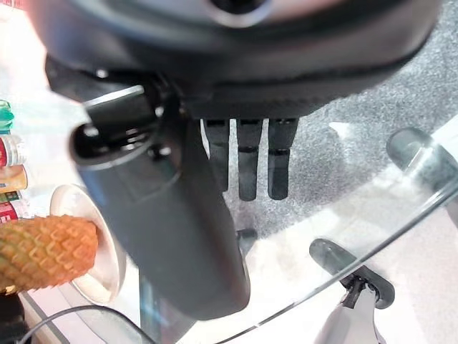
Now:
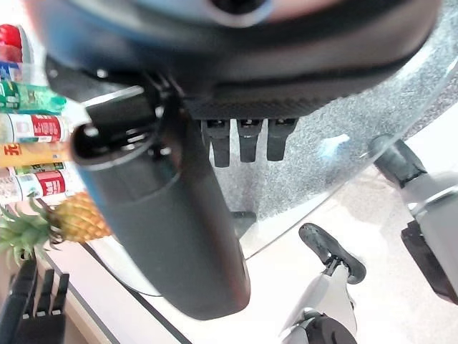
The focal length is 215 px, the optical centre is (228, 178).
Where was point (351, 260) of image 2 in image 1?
[378, 280]
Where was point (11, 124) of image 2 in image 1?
out of view
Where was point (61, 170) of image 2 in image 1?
[14, 201]
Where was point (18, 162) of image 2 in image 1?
out of view
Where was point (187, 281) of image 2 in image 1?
on the gripper
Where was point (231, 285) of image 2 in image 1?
on the gripper
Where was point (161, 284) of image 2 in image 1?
on the gripper
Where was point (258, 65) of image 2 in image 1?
on the gripper
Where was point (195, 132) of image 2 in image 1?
on the gripper
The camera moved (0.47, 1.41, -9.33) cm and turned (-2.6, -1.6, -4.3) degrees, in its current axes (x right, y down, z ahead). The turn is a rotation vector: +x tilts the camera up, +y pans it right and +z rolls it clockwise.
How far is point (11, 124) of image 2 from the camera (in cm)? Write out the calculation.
Match in image 1: out of view, so can't triangulate
Estimated depth ~ 40.8 cm
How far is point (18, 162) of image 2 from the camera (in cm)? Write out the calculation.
Match in image 1: out of view, so can't triangulate
Estimated depth ~ 42.7 cm
